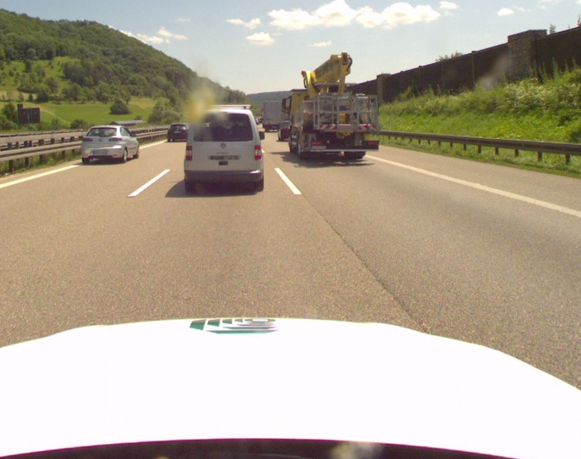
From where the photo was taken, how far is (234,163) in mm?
10722

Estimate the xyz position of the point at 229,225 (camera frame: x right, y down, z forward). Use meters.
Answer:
(-0.91, -0.06, 7.68)

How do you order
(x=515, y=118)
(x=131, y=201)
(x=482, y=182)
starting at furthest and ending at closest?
(x=515, y=118), (x=482, y=182), (x=131, y=201)

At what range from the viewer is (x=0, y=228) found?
7464 mm

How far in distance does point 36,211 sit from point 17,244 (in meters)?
2.64

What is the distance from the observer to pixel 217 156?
10727 millimetres

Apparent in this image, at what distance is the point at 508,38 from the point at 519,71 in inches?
82.5

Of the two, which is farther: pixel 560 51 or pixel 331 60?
pixel 560 51

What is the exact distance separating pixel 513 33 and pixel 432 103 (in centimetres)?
798

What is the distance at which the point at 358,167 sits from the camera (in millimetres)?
16792

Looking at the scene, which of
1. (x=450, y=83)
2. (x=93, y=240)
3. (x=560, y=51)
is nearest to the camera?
(x=93, y=240)

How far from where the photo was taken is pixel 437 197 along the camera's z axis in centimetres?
1042

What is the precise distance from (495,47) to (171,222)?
101ft

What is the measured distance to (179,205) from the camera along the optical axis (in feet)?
31.2

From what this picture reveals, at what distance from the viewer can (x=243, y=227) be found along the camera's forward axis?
767cm

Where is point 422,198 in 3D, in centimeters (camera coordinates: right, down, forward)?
(238, -61, 1022)

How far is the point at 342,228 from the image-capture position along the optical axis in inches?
301

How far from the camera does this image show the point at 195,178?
35.1ft

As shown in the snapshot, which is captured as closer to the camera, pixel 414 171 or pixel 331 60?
pixel 414 171

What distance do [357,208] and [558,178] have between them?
6734 millimetres

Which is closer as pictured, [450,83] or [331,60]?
[331,60]

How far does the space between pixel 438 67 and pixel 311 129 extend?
26.6 metres

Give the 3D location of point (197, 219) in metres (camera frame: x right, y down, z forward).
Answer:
(-1.45, -0.14, 8.03)
